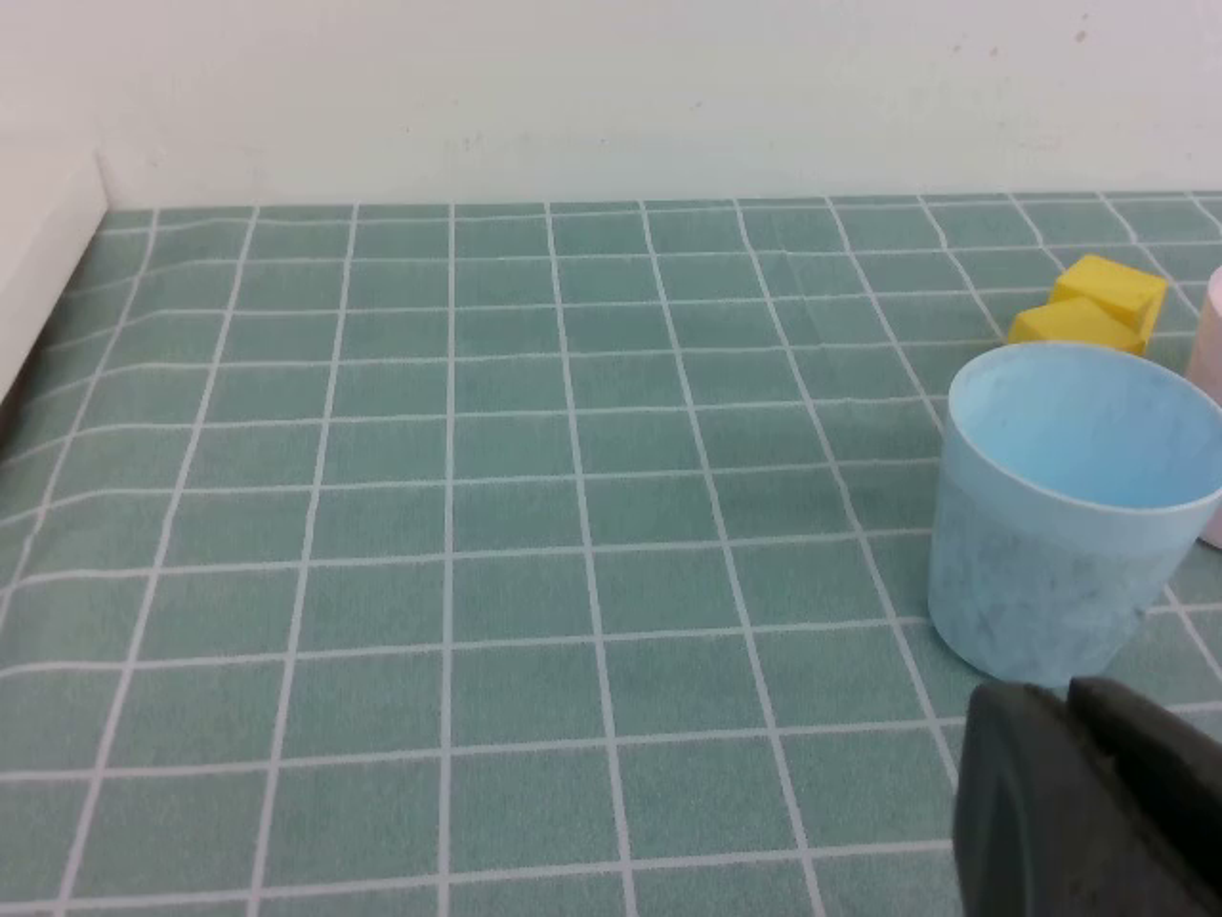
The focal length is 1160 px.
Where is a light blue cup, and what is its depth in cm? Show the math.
Position in the image: (1016, 568)
Endpoints: (1057, 684), (1096, 348)
Size in the image = √((1096 − 1057)² + (684 − 348)²) = 338 px
Real size ≈ 10.4 cm
Depth = focal length × real size ÷ size in the image = 1160 × 10.4 ÷ 338 = 35.7 cm
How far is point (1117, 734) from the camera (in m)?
0.101
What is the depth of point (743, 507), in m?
0.422
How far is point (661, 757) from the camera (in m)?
0.335
